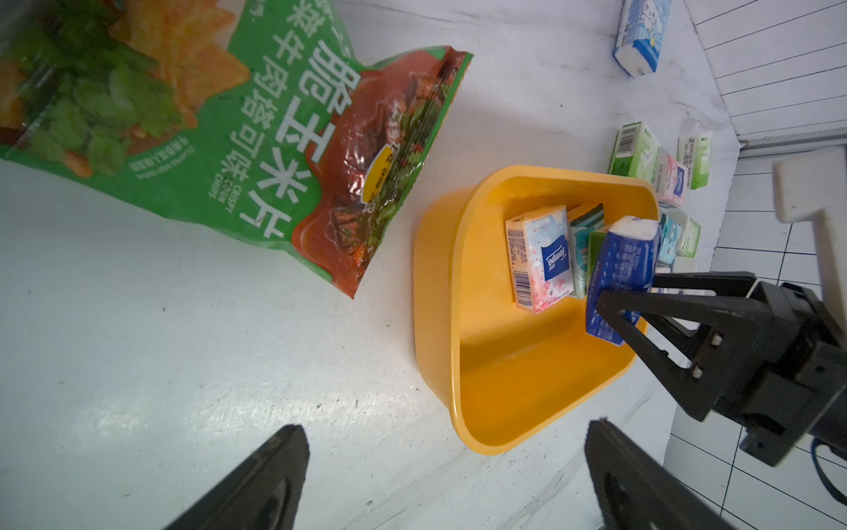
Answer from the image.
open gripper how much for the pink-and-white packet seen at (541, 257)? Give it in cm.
Probably around 5.1 centimetres.
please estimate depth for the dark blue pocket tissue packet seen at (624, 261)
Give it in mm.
That's 194 millimetres.
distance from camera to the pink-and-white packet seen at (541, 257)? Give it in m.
That's 0.235 metres.
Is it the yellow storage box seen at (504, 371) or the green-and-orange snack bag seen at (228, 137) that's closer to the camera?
the green-and-orange snack bag
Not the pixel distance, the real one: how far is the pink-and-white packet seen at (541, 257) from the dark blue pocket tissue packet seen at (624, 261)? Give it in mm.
roughly 57 millimetres
